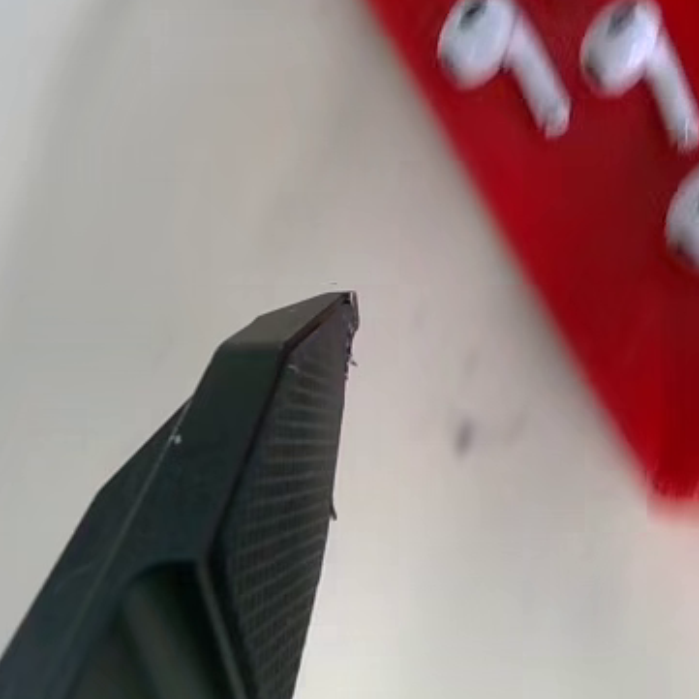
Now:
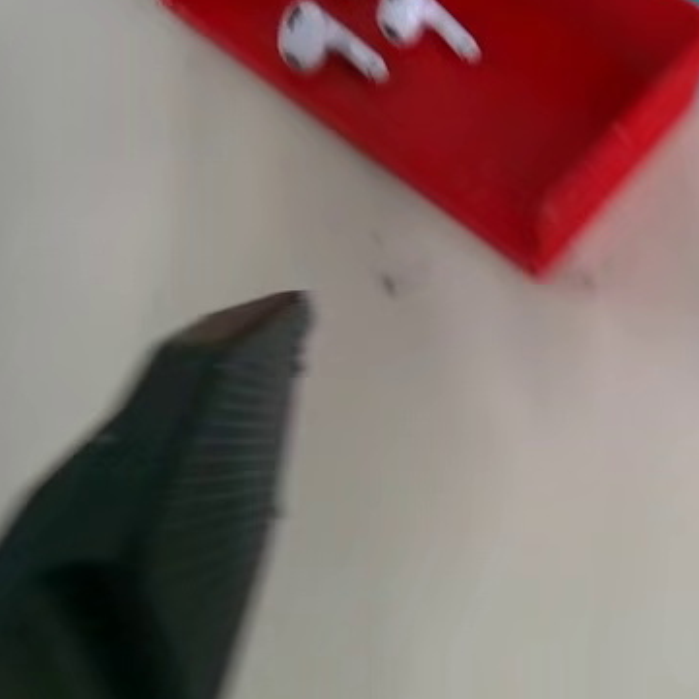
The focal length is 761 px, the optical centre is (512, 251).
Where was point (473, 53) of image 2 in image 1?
[690, 138]
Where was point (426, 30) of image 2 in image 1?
[641, 80]
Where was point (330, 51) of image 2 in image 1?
[504, 66]
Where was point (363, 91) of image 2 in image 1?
[525, 137]
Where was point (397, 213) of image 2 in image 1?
[512, 336]
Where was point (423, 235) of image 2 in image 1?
[534, 381]
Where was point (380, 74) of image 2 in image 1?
[557, 122]
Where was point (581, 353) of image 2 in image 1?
[681, 640]
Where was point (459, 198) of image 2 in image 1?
[600, 350]
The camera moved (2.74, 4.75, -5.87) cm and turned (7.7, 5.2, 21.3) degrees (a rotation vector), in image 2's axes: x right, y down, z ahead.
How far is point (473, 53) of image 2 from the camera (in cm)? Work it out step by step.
Same point in image 1: (690, 138)
Lens distortion: small
Without the rotation = (690, 138) rotated by (-7.7, -5.2, -21.3) degrees = (585, 197)
Disparity in y = 197 - 53 = 144 px
Pixels from centre = 197 - 251 = -54 px
Depth = (focal length * move down - pixels from centre * move ahead) / disparity = (761 * 4.75 - (-54) * (-5.87)) / 144 = (3614.75 - 316.98) / 144 = 3297.77 / 144 = 22.9 cm
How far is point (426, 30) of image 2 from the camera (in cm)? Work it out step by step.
Same point in image 1: (641, 80)
Lens distortion: small
Without the rotation = (641, 80) rotated by (-7.7, -5.2, -21.3) degrees = (520, 162)
Disparity in y = 162 - 30 = 132 px
Pixels from centre = 162 - 251 = -89 px
Depth = (focal length * move down - pixels from centre * move ahead) / disparity = (761 * 4.75 - (-89) * (-5.87)) / 132 = (3614.75 - 522.43) / 132 = 3092.32 / 132 = 23.4 cm
